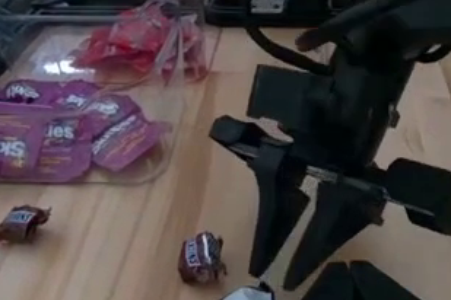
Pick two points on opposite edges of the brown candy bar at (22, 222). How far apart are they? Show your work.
Actual size ~ 2.9 cm
Endpoints: (22, 206), (22, 242)
Size in pixels = 242 - 206 = 36 px
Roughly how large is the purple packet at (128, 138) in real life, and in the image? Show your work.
Actual size ~ 6.3 cm
Endpoints: (96, 164), (149, 123)
Size in pixels = sqrt((149 - 96)**2 + (164 - 123)**2) = 67 px
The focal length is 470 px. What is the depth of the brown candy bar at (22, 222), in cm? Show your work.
Depth = focal length * actual size / size in pixels = 470 * 2.9 / 36 = 37.9 cm
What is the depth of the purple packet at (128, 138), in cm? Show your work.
Depth = focal length * actual size / size in pixels = 470 * 6.3 / 67 = 44.2 cm
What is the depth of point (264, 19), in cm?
63.7
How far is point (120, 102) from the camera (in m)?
0.480
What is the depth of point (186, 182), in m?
0.426
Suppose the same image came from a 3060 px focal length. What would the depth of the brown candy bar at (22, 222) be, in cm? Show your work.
Depth = focal length * actual size / size in pixels = 3060 * 2.9 / 36 = 246.5 cm
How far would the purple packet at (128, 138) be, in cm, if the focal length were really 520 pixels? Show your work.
Depth = focal length * actual size / size in pixels = 520 * 6.3 / 67 = 48.9 cm
